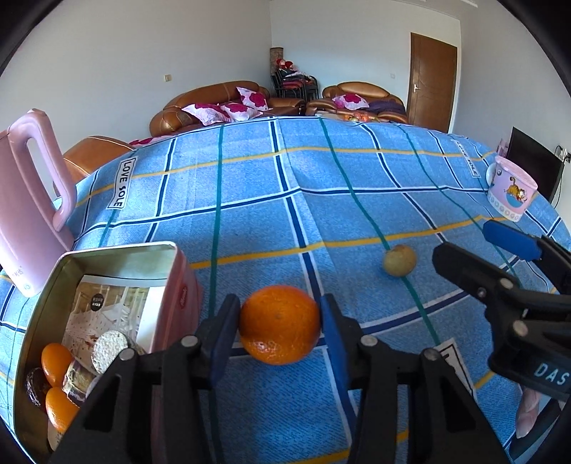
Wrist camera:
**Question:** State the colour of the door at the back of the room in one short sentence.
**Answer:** The door is brown.

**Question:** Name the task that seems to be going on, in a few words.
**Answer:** Picking up a round orange fruit.

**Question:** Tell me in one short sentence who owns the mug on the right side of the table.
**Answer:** I can't tell from the photo who owns the mug.

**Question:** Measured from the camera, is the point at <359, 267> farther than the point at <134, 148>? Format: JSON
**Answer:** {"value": false}

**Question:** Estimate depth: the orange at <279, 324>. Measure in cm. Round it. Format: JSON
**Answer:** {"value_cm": 10}

